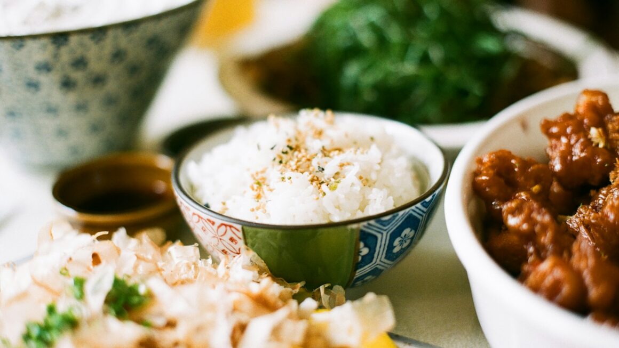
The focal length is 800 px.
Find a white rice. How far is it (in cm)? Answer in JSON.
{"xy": [304, 170], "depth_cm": 34.9}
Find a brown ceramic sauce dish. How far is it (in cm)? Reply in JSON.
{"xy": [119, 194], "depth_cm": 43.7}
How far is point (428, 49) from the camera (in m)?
0.535
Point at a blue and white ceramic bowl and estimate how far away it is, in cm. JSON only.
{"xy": [322, 241], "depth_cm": 31.7}
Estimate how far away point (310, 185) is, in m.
0.336
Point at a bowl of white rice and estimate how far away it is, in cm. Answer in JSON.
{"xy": [313, 193], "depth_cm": 33.3}
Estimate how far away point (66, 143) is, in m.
0.461
